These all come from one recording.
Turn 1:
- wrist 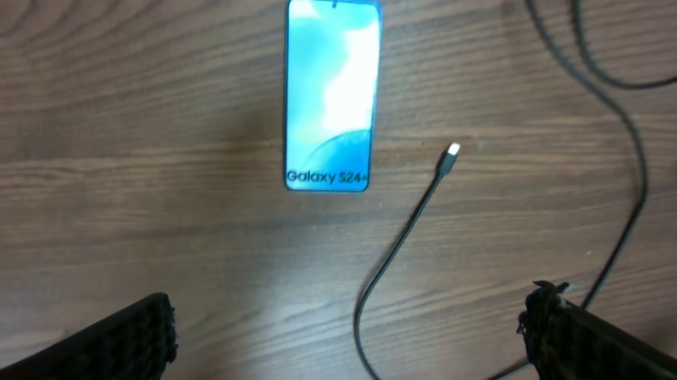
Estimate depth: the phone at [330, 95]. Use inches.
11.3 inches.

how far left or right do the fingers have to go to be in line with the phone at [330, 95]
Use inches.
0.3 inches to the left.

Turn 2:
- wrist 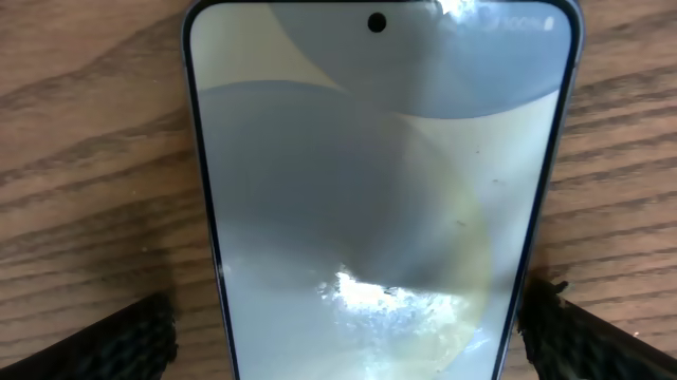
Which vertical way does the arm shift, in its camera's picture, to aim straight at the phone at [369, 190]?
Up.

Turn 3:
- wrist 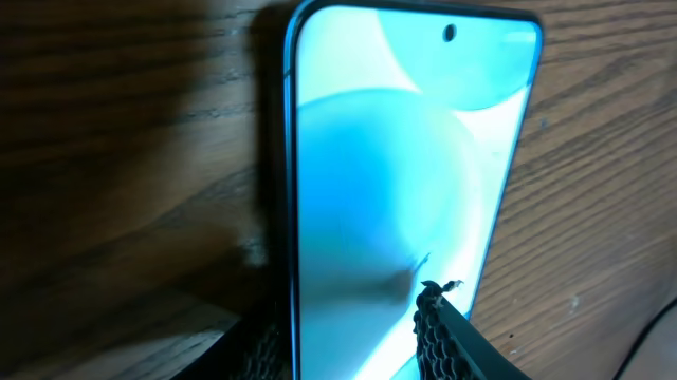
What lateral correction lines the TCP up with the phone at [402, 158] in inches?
0.6 inches to the right.

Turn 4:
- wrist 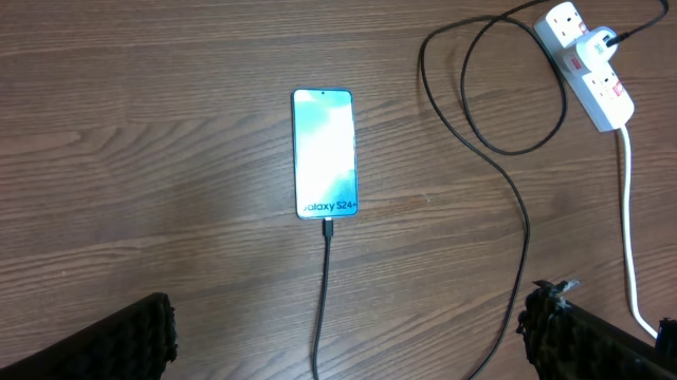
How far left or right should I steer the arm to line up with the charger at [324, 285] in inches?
0.7 inches to the left.

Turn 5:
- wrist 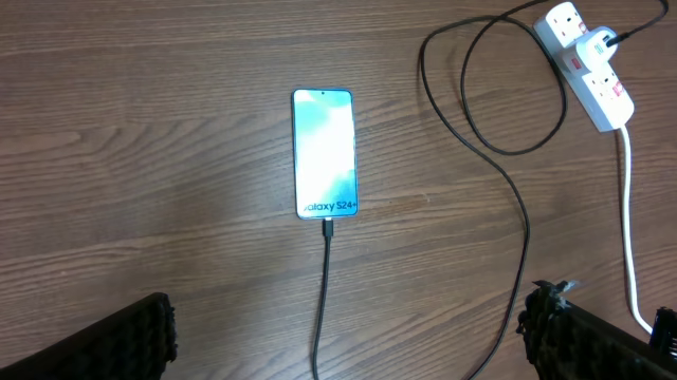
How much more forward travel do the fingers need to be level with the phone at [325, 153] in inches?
12.9 inches.

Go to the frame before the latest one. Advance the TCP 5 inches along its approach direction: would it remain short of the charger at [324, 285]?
Yes.

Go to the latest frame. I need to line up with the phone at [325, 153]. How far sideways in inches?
0.7 inches to the left.

